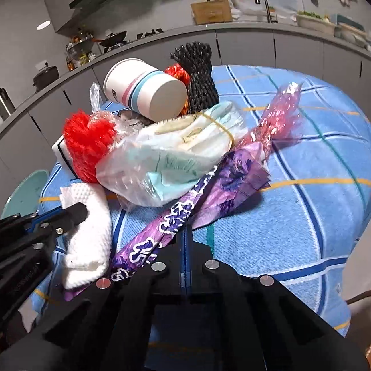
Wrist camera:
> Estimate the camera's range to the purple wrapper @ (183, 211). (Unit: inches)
4.6 in from the camera.
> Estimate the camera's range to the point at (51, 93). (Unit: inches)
39.2 in from the camera.
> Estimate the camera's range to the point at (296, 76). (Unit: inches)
11.4 in from the camera.
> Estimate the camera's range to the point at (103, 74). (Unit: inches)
54.9 in from the camera.
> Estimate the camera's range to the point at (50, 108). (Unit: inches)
40.4 in from the camera.
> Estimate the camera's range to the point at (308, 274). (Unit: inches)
3.2 in from the camera.
